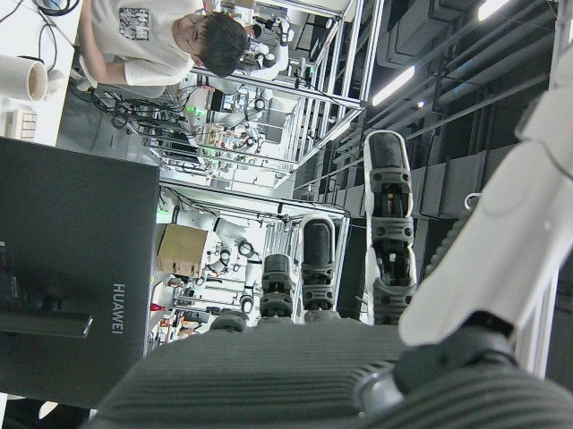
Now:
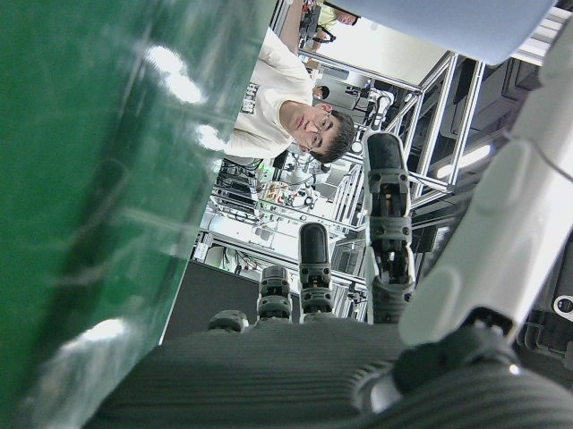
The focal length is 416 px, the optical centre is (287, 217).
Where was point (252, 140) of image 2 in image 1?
[152, 68]
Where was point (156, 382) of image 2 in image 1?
on the gripper
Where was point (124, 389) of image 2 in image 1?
on the gripper
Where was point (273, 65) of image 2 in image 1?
out of view
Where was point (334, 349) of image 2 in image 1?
on the gripper
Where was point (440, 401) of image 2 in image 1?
on the gripper
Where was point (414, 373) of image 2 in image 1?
on the gripper
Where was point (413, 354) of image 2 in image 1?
on the gripper
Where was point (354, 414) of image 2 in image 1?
on the gripper
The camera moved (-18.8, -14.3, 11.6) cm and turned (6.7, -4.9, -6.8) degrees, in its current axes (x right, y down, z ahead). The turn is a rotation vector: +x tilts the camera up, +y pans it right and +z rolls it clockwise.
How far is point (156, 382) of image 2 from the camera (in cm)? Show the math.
Match in image 1: it moves with the camera, so can't triangulate
Depth by eye ≈ 8.0 cm
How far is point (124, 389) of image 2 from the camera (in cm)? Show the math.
Match in image 1: it moves with the camera, so can't triangulate
Depth by eye ≈ 8.0 cm
